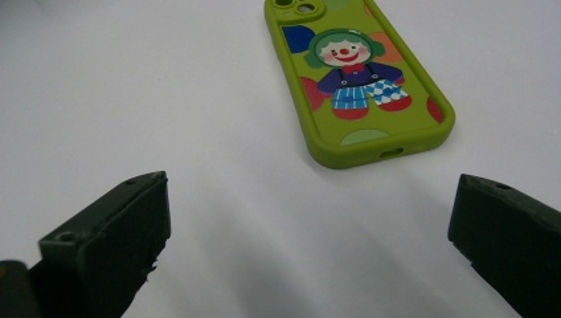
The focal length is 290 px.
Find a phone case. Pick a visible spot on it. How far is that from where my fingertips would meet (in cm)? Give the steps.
Where the fingertips would meet: pixel (302, 181), depth ≈ 11.2 cm
Phone case: pixel (375, 109), depth ≈ 14.8 cm
Forward = object depth - fingertip depth = 14.8 - 11.2 = 3.6 cm
Right of the fingertips ≈ 4.0 cm
Down from the fingertips ≈ -3.4 cm
Straight-line distance = √(forward² + right² + down²) = √(3.6² + 4.0² + (-3.4)²) = 6.4 cm
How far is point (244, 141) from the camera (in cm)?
15.6
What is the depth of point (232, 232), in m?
0.129
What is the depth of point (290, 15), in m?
0.196
